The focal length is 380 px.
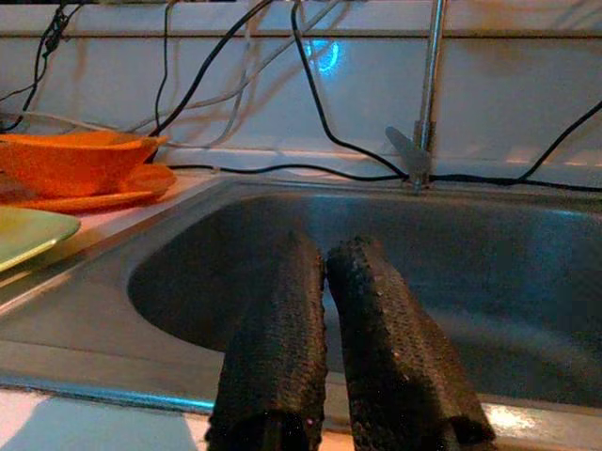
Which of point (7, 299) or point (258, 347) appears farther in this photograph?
point (7, 299)

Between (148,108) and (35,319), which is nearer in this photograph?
(35,319)

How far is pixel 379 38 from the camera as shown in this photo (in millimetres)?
492

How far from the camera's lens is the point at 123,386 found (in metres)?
0.126

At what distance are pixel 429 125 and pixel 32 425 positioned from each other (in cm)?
47.7

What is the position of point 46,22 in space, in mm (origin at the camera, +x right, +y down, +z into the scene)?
(-374, -296, 559)

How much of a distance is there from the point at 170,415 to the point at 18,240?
184 mm

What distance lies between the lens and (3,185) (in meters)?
0.418

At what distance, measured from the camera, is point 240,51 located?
0.527 meters

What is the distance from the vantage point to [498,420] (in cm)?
10.8

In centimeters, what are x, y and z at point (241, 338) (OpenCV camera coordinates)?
(-1.0, 2.1, 6.7)

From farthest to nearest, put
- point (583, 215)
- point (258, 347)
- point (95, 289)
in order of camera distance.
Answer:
1. point (583, 215)
2. point (95, 289)
3. point (258, 347)

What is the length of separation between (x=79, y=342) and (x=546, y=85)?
0.559 m

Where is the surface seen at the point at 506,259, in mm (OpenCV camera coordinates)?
(243, 46, 432)

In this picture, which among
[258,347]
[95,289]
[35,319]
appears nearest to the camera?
[258,347]

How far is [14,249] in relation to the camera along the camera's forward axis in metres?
0.217

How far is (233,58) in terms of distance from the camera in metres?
0.531

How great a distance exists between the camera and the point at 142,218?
1.146ft

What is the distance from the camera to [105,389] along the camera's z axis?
126 mm

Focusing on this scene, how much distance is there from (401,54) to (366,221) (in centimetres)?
22.9

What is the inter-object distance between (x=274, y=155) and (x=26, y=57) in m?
0.421

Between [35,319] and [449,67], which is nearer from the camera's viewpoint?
[35,319]

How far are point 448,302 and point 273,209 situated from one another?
0.244 m
